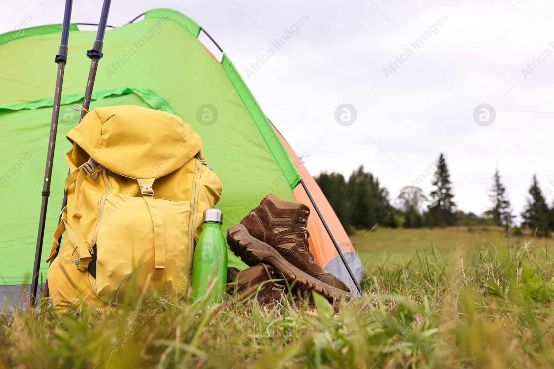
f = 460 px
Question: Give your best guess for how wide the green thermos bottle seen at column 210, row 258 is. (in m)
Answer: 0.076m wide.

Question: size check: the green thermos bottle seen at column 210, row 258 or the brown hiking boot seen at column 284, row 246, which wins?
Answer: The brown hiking boot is physically larger.

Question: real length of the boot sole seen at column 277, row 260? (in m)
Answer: It's 0.332m long.

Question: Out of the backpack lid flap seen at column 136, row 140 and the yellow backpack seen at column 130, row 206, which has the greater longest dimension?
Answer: It'd be the yellow backpack.

